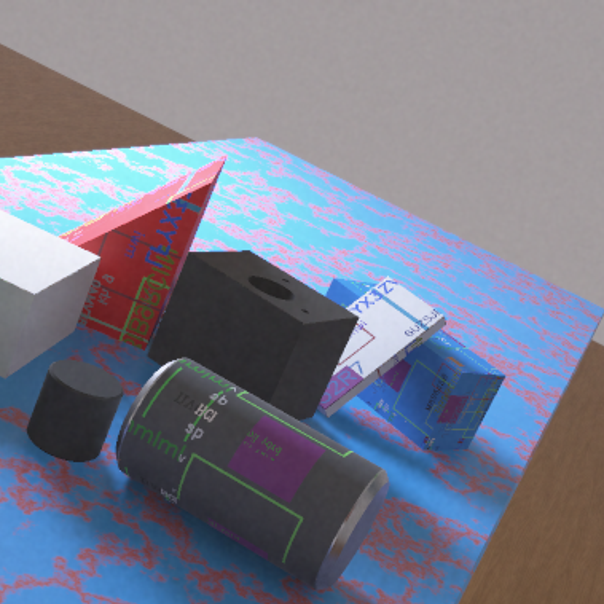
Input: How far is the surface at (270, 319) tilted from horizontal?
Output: 90 deg
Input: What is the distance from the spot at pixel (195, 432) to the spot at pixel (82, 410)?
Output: 6.0 cm
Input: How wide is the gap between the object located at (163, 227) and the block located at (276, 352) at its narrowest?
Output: 0.6 cm
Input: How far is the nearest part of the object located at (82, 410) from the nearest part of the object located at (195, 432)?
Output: 1.3 cm
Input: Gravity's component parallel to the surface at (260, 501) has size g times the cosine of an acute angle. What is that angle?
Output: 8 deg
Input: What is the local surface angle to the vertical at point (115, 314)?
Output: 0 deg
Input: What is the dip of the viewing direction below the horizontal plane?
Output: 16 deg
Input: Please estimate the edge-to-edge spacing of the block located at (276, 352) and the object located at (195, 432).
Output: 8.9 cm
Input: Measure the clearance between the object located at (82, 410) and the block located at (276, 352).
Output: 12.4 cm
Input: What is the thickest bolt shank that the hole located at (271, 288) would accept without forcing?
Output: 3.2 cm
